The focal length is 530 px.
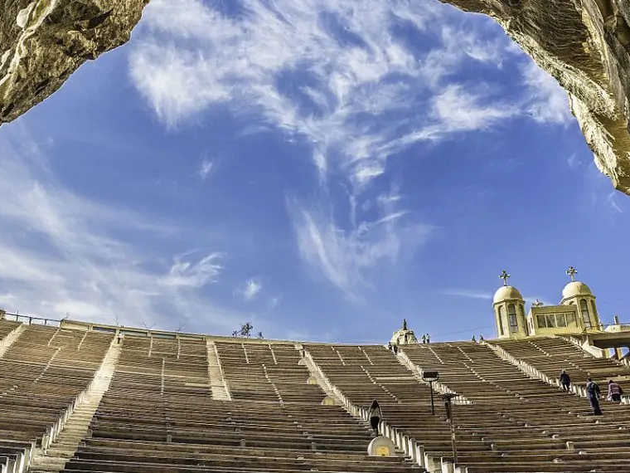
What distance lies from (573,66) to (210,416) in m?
22.7

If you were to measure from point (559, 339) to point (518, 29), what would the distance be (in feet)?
63.6

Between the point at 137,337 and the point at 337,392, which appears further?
the point at 137,337

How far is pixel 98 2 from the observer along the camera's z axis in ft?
75.7

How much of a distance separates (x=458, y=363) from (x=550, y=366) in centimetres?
445

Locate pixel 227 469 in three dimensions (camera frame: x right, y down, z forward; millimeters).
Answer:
(-1451, 3822, 8534)

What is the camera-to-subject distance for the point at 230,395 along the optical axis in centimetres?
1927

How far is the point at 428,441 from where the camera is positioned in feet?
38.2

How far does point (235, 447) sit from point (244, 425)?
2639mm

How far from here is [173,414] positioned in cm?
1377

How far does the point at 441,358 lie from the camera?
3102cm

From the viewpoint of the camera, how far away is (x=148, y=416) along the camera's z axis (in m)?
13.2

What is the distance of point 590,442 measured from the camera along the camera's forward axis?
451 inches

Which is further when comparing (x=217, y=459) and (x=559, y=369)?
(x=559, y=369)

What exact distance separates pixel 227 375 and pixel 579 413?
14.6 metres

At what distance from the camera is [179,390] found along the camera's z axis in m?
19.5

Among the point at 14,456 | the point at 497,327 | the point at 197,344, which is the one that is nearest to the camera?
the point at 14,456

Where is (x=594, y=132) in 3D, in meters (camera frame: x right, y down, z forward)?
(15.22, -5.70, 30.40)

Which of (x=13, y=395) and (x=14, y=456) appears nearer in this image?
(x=14, y=456)

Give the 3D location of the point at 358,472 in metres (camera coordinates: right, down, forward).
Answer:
(0.70, 3.91, 8.82)

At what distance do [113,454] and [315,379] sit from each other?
15965 millimetres

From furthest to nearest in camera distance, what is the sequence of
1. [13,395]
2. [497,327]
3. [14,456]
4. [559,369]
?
[497,327] > [559,369] > [13,395] > [14,456]

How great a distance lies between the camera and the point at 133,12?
26.7 m
